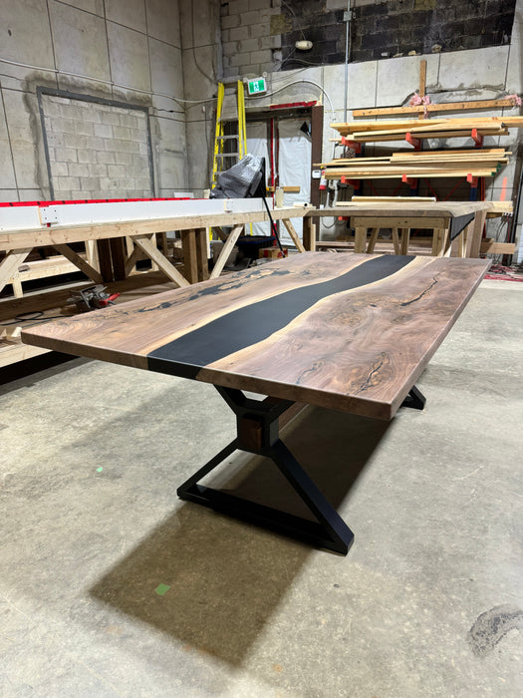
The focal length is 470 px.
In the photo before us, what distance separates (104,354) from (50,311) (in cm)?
218

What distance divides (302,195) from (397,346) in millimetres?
6384

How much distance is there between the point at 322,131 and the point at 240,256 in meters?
2.25

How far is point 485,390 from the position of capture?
96.0 inches

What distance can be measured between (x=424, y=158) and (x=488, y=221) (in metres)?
1.27

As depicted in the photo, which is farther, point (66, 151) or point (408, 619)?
point (66, 151)

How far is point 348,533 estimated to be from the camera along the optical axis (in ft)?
4.49

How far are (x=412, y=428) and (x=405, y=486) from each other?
0.46 m

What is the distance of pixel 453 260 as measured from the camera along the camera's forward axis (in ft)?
7.72

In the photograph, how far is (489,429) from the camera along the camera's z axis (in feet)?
6.67

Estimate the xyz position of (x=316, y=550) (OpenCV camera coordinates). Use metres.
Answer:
(0.16, 0.58, 1.36)

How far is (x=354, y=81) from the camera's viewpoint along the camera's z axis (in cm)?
619

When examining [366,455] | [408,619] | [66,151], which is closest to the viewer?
[408,619]

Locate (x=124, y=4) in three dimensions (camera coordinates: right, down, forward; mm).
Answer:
(-1750, -4382, 6043)

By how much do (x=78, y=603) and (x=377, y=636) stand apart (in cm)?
73

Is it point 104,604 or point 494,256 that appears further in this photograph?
point 494,256

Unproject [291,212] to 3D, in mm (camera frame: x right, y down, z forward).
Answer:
(280, -1273, 4441)

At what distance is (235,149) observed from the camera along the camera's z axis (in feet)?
24.2

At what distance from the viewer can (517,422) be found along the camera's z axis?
2.09 metres

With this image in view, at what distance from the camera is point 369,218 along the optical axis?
145 inches

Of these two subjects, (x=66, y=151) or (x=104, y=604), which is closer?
(x=104, y=604)

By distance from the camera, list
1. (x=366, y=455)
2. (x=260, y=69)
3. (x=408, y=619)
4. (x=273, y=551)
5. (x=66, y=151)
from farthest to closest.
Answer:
(x=260, y=69) > (x=66, y=151) > (x=366, y=455) > (x=273, y=551) > (x=408, y=619)

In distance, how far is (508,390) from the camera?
2434 mm
